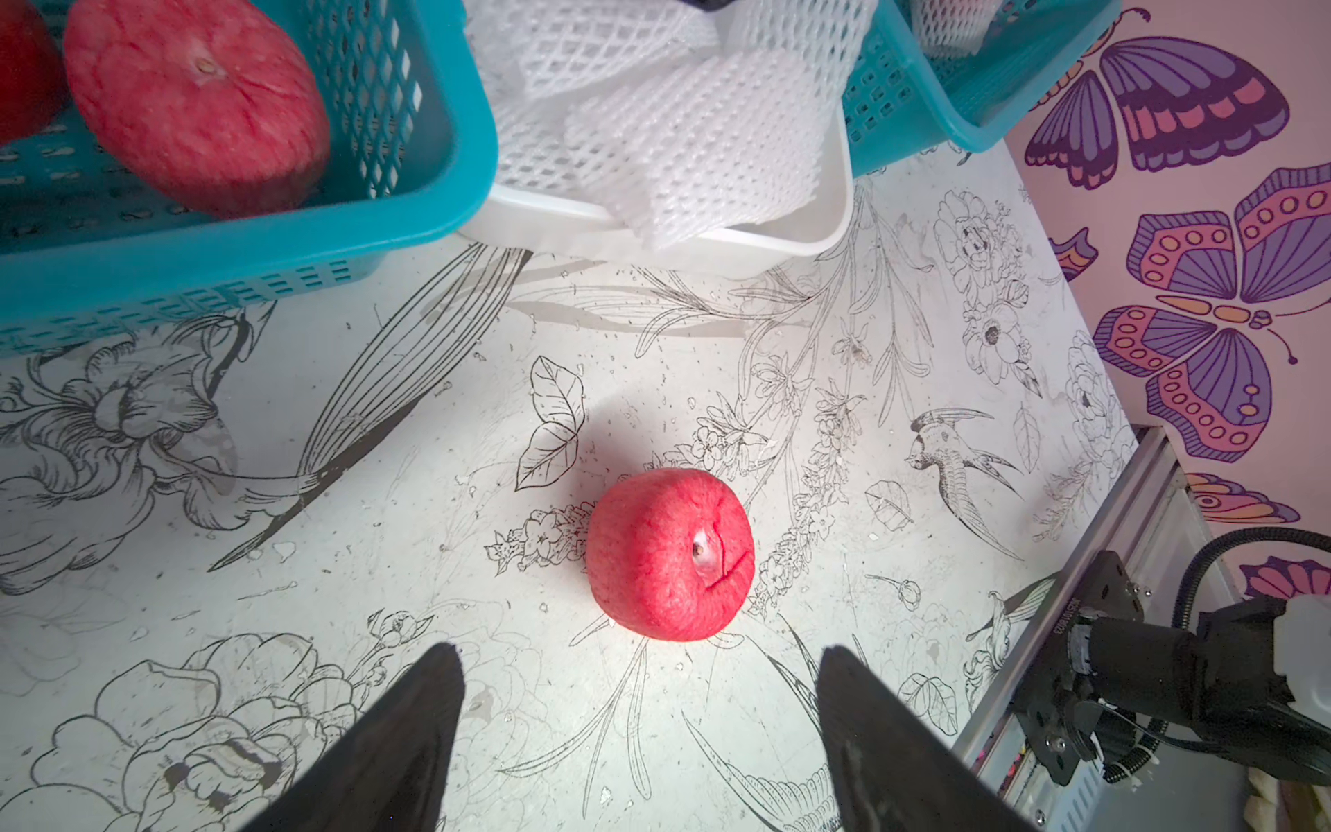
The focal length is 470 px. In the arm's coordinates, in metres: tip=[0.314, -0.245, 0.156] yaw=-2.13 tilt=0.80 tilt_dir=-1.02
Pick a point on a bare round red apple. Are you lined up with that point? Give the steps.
Bare round red apple: at (667, 530)
Spot straight below the gripper: (517, 588)
Offset right in the image ≈ 0.044 m
Offset up in the image ≈ 0.026 m
Image right, in the arm's axes = (cos(yaw), sin(yaw)) = (cos(-2.13), sin(-2.13)) = (-0.531, -0.848)
Image up, in the arm's axes = (-sin(yaw), cos(yaw)) = (0.848, -0.531)
Move = offset right × image right + offset up × image up = 0.044 × (-0.531, -0.848) + 0.026 × (0.848, -0.531) = (-0.001, -0.051) m
Goal = tip + move = (0.314, -0.245) + (-0.001, -0.051) = (0.313, -0.296) m
Distance to move = √((-0.001)² + (-0.051)²) = 0.051 m
Lined up (within 0.02 m)? 0.051 ≥ 0.02, so no
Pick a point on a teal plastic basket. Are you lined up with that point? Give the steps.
Teal plastic basket: at (113, 261)
Spot straight below the gripper: (517, 588)
Offset right in the image ≈ -0.110 m
Offset up in the image ≈ 0.080 m
Image right, in the arm's axes = (cos(yaw), sin(yaw)) = (cos(-2.13), sin(-2.13)) = (-0.531, -0.848)
Image up, in the arm's axes = (-sin(yaw), cos(yaw)) = (0.848, -0.531)
Move = offset right × image right + offset up × image up = -0.110 × (-0.531, -0.848) + 0.080 × (0.848, -0.531) = (0.126, 0.051) m
Goal = tip + move = (0.314, -0.245) + (0.126, 0.051) = (0.440, -0.194) m
Distance to move = √(0.126² + 0.051²) = 0.136 m
Lined up (within 0.02 m)? 0.136 ≥ 0.02, so no
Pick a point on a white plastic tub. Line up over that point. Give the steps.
White plastic tub: at (501, 223)
Spot straight below the gripper: (517, 588)
Offset right in the image ≈ -0.023 m
Offset up in the image ≈ 0.154 m
Image right, in the arm's axes = (cos(yaw), sin(yaw)) = (cos(-2.13), sin(-2.13)) = (-0.531, -0.848)
Image up, in the arm's axes = (-sin(yaw), cos(yaw)) = (0.848, -0.531)
Move = offset right × image right + offset up × image up = -0.023 × (-0.531, -0.848) + 0.154 × (0.848, -0.531) = (0.143, -0.062) m
Goal = tip + move = (0.314, -0.245) + (0.143, -0.062) = (0.457, -0.307) m
Distance to move = √(0.143² + (-0.062)²) = 0.156 m
Lined up before the move (within 0.02 m)? 0.156 ≥ 0.02, so no
